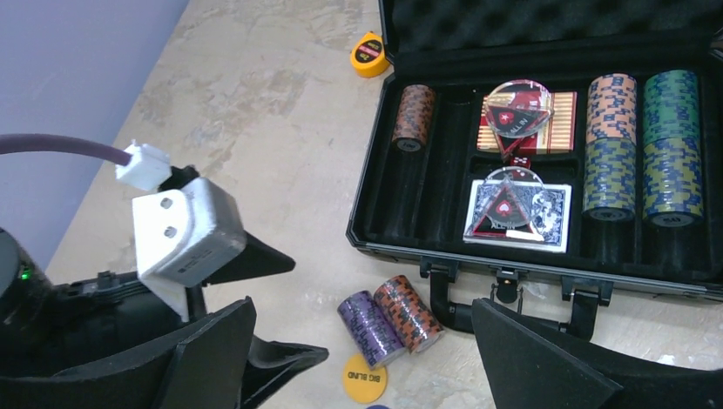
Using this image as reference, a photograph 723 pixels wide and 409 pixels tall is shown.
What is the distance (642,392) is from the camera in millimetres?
56

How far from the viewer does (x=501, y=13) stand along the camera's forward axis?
386 mm

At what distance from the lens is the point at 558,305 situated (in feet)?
1.10

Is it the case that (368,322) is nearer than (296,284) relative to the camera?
Yes

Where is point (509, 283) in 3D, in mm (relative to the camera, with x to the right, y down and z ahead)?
(129, 69, 327)

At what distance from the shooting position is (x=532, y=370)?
0.303 feet

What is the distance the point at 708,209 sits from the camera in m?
0.29

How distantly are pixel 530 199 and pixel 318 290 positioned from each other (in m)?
0.25

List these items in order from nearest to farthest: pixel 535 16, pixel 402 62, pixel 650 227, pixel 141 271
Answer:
pixel 141 271 → pixel 650 227 → pixel 535 16 → pixel 402 62

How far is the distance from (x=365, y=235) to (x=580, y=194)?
0.21 metres

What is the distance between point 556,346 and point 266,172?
492 millimetres

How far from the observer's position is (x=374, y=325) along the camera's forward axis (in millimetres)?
359

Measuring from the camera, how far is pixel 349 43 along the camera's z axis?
1.868 ft

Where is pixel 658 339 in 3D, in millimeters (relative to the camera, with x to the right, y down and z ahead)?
(243, 111, 299)

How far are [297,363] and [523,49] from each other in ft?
1.18

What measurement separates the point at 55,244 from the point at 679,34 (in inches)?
36.39

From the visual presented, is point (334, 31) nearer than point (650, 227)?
No

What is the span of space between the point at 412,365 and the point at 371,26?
0.47 m

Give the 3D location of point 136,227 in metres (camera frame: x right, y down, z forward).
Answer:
(-0.111, 0.011, 0.188)

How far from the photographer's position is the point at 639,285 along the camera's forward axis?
0.914 feet

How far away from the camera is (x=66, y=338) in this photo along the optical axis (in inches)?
7.89

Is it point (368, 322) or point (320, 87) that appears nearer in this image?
point (368, 322)

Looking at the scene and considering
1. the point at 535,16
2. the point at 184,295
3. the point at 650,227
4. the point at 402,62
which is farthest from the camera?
the point at 402,62
